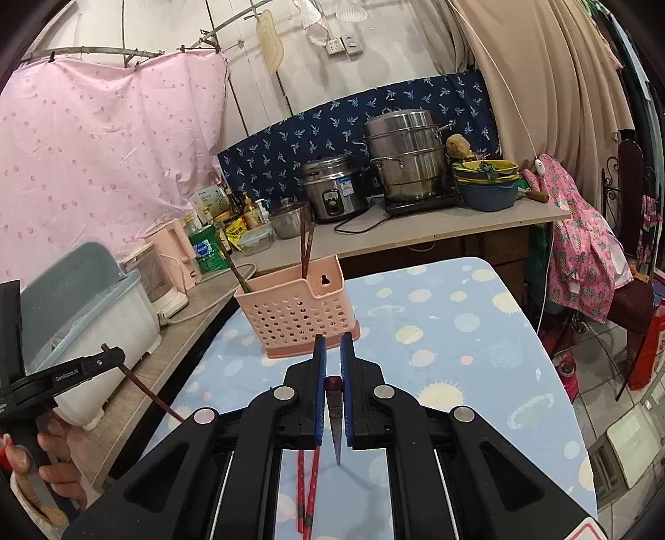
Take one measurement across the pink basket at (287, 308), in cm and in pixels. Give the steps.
Physical size ≈ 15.8 cm
Edges: (284, 269), (309, 352)
Size in pixels = √((309 − 284)² + (352 − 269)²) = 87 px
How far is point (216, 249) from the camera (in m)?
0.89
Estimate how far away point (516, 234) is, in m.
0.71
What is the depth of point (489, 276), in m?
0.48
